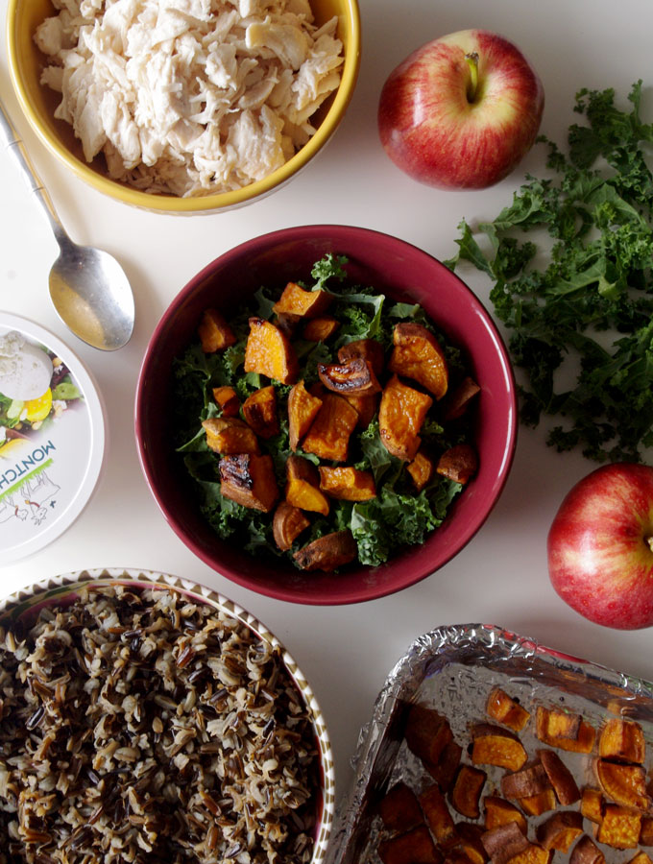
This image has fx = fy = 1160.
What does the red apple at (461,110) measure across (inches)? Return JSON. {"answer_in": 3.1}
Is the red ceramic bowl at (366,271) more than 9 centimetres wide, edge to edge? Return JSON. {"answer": true}
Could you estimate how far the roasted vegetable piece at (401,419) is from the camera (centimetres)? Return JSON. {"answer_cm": 53.2}
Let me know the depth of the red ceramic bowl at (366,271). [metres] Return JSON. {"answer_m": 0.559}
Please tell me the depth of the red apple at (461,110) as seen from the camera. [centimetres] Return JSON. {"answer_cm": 55.1}
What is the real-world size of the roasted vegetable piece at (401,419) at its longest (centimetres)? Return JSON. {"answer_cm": 3.9}
